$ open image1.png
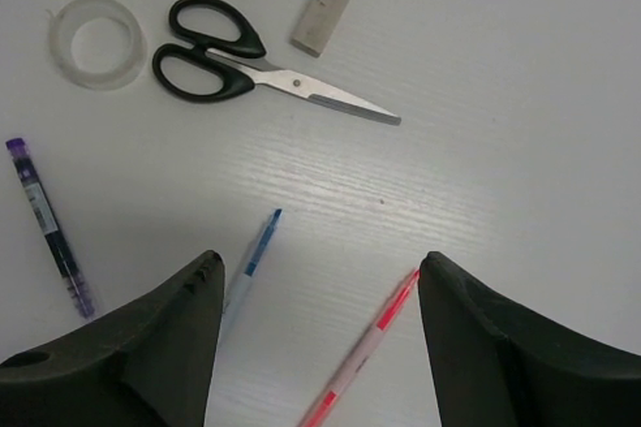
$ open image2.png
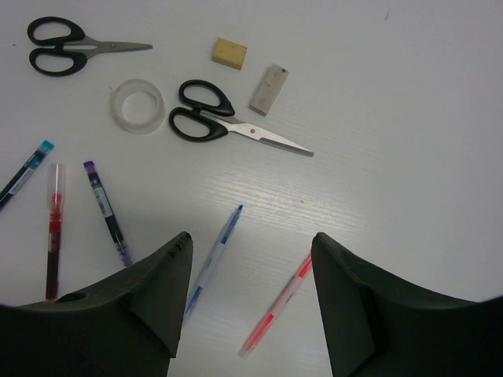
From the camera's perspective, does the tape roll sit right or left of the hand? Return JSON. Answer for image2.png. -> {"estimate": "left"}
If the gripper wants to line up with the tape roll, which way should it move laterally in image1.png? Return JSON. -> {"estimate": "left"}
